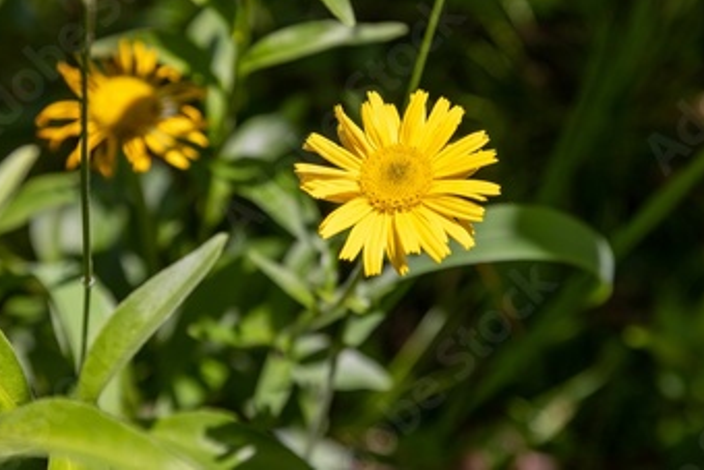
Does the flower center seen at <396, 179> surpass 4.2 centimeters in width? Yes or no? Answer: No.
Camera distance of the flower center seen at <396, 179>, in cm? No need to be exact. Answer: Depth: 43 centimeters.
